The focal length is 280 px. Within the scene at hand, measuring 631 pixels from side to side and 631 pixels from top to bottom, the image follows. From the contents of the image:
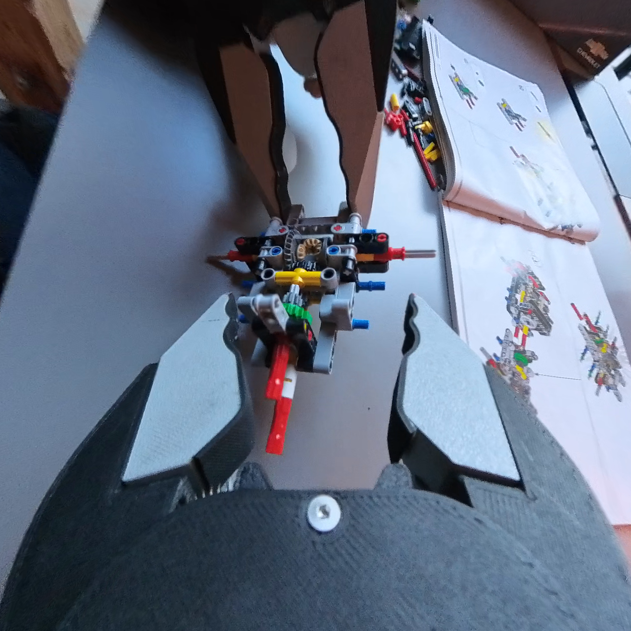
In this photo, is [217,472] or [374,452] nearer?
[217,472]

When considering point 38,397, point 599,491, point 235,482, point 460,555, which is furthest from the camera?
point 599,491

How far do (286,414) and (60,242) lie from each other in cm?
16.0

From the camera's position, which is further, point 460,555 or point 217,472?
point 217,472

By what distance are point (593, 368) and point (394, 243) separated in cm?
21.3

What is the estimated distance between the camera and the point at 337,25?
0.128m

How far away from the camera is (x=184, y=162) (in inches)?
7.91

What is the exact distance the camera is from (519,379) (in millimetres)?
216

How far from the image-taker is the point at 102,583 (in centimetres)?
4.2

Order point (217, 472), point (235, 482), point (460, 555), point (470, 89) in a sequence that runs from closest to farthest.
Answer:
1. point (460, 555)
2. point (217, 472)
3. point (235, 482)
4. point (470, 89)

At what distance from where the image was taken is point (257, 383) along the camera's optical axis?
16.6 cm

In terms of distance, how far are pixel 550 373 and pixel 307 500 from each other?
26.6 cm

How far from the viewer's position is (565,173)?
0.323 m

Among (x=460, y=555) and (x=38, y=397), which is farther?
(x=38, y=397)

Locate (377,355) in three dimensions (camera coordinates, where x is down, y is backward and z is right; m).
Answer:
(0.028, -0.194, 0.044)

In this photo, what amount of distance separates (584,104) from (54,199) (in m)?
0.686

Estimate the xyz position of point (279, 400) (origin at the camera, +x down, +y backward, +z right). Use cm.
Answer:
(3.7, -11.9, -1.6)

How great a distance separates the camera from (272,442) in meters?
0.121

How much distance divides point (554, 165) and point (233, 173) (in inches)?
14.49

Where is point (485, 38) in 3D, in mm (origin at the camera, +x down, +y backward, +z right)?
(-395, -401, 243)

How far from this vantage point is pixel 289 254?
15.6 centimetres

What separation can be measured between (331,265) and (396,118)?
217 millimetres

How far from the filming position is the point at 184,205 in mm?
191
